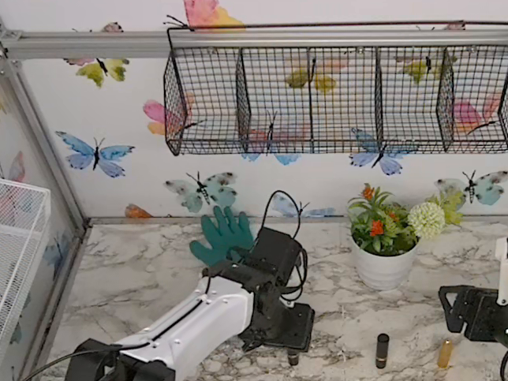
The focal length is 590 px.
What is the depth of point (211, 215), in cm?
123.2
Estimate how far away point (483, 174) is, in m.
1.201
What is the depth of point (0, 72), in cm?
95.5
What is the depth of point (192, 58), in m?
0.956
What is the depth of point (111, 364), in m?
0.538
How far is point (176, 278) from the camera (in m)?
1.146
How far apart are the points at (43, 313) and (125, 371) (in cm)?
71.0
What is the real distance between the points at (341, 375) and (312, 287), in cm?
19.8
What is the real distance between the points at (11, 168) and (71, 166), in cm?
13.4
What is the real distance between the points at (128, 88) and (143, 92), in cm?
15.0
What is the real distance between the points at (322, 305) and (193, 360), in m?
0.521
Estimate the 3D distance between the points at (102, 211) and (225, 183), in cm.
27.5
